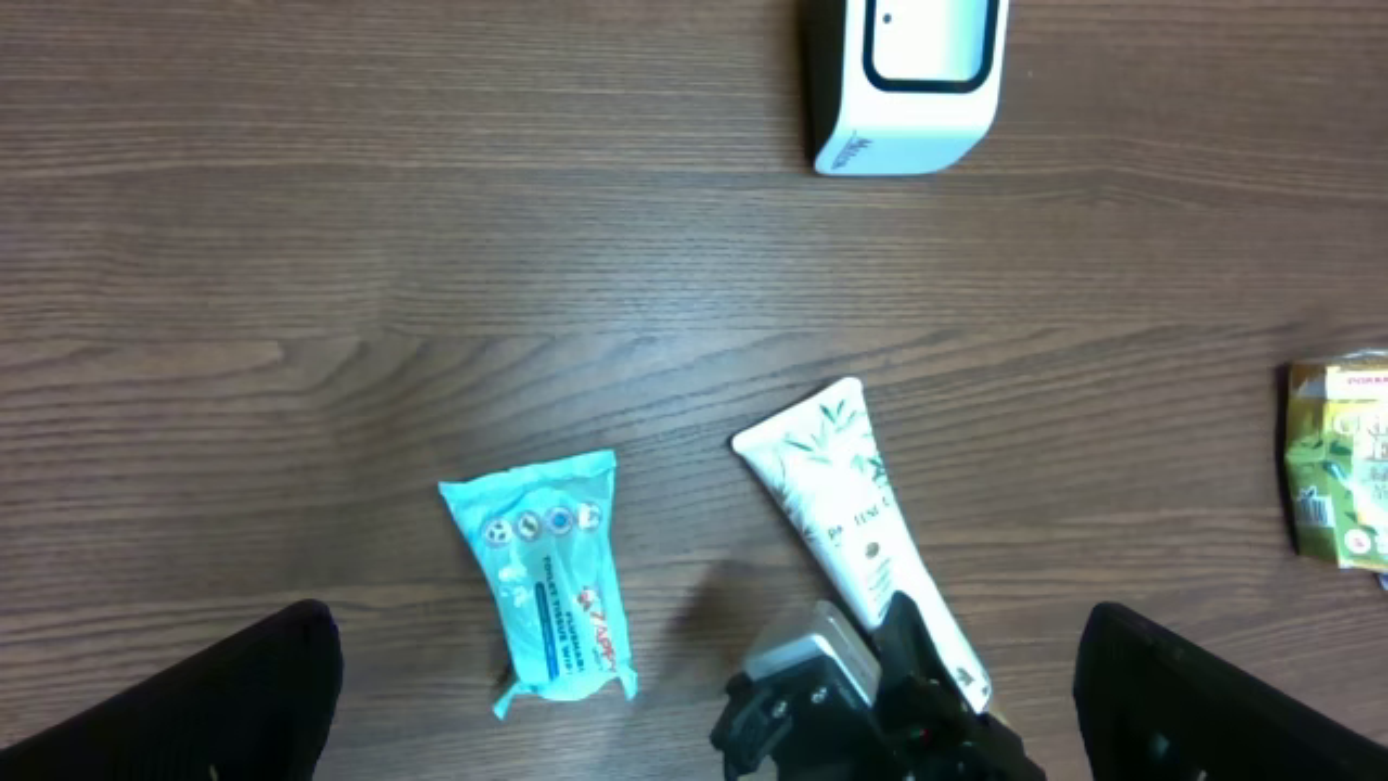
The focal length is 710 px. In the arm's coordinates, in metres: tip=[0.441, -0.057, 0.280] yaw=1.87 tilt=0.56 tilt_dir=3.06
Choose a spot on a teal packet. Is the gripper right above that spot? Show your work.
Teal packet: pixel (532, 510)
Where the gripper would land: (574, 489)
Offset right in the picture ≈ -0.021 m
Offset up in the picture ≈ -0.010 m
Picture right, in the arm's axes = (cos(yaw), sin(yaw)) = (cos(1.87), sin(1.87)) = (-0.295, 0.956)
Picture up, in the arm's axes = (-sin(yaw), cos(yaw)) = (-0.956, -0.295)
Move = offset right * picture right + offset up * picture up = -0.021 * (-0.295, 0.956) + (-0.010) * (-0.956, -0.295) = (0.016, -0.017) m
Goal = tip + move = (0.441, -0.057) + (0.016, -0.017) = (0.457, -0.074) m
Distance to move = sqrt(0.016^2 + (-0.017)^2) = 0.023 m
Lined up (within 0.02 m)? 0.023 >= 0.02, so no
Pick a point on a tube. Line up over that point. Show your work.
Tube: pixel (812, 454)
Where the gripper would land: (574, 489)
Offset right in the picture ≈ 0.127 m
Offset up in the picture ≈ 0.017 m
Picture right, in the arm's axes = (cos(yaw), sin(yaw)) = (cos(1.87), sin(1.87)) = (-0.295, 0.956)
Picture up, in the arm's axes = (-sin(yaw), cos(yaw)) = (-0.956, -0.295)
Move = offset right * picture right + offset up * picture up = 0.127 * (-0.295, 0.956) + 0.017 * (-0.956, -0.295) = (-0.054, 0.116) m
Goal = tip + move = (0.441, -0.057) + (-0.054, 0.116) = (0.387, 0.059) m
Distance to move = sqrt((-0.054)^2 + 0.116^2) = 0.128 m
Lined up before the move (within 0.02 m)? 0.128 >= 0.02, so no
